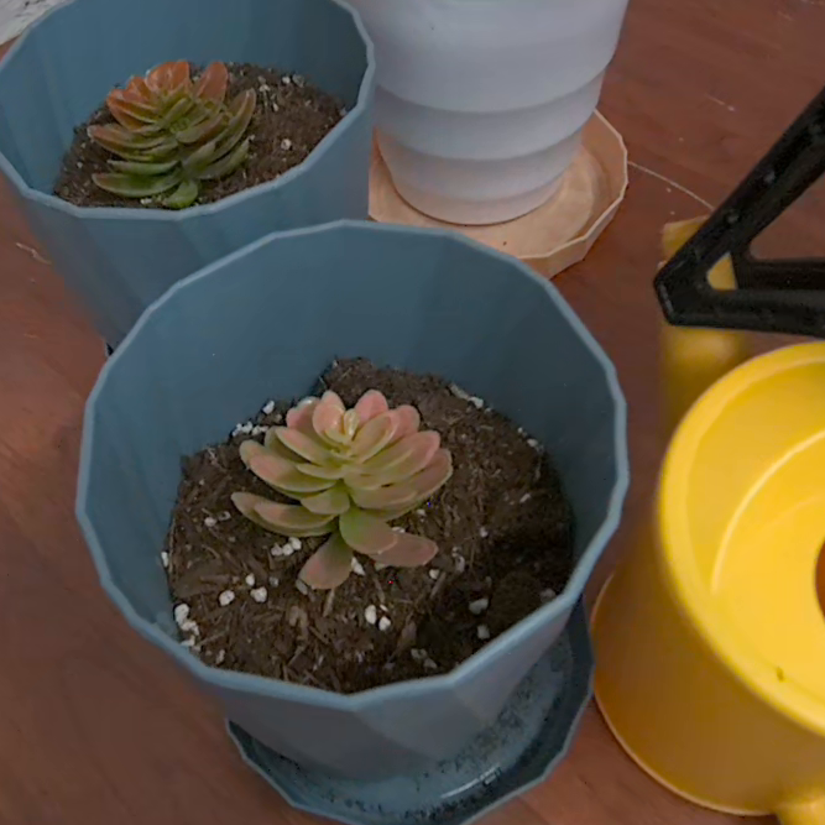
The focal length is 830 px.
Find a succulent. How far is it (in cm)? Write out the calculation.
Position in the image: (358, 463)
Edge pixels: (243, 514), (449, 457)
Apparent size = sqrt((449 - 243)^2 + (514 - 457)^2) = 214 px
Physical size ≈ 6.2 cm
Depth = focal length * physical size / apparent size = 830 * 6.2 / 214 = 24.0 cm
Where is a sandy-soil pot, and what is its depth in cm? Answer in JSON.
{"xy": [407, 297], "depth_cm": 25.8}
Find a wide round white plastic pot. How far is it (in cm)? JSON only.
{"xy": [490, 56], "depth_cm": 31.3}
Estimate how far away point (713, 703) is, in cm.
20.1
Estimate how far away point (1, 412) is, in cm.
37.3
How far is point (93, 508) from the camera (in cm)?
20.2
